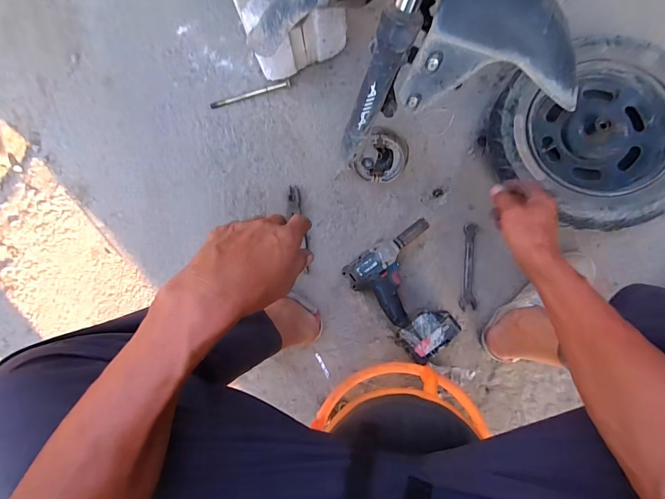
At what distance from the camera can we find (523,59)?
1.225 ft

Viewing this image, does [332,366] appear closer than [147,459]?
No

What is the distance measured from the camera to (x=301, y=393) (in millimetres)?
737

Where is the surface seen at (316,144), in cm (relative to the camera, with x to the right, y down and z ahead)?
(-3.7, -23.9, 78.7)

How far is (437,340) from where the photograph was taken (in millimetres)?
660

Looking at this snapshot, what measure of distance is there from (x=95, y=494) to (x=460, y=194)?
74.3 centimetres

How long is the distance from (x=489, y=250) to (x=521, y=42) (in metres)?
0.45

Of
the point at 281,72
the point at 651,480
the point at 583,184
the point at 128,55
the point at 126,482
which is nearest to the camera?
the point at 126,482

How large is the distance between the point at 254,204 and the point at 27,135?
0.61 metres

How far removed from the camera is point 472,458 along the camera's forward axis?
1.302 feet

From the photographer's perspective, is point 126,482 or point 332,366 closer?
point 126,482

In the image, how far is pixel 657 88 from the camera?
65.8 cm

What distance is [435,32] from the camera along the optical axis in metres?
0.36

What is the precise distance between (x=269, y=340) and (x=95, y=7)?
3.114 ft

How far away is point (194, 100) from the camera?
2.673 feet

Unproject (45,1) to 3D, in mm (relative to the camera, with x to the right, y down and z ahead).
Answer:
(-734, -633, 885)

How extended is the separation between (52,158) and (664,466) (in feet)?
3.85

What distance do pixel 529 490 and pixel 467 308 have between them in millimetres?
406

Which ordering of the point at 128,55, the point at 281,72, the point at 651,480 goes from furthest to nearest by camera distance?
the point at 128,55 → the point at 281,72 → the point at 651,480

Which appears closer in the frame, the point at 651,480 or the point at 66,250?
the point at 651,480

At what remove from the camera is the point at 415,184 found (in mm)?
769

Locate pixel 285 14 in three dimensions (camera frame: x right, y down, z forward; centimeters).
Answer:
(-5.7, -28.8, 42.4)

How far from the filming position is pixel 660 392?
0.29 m
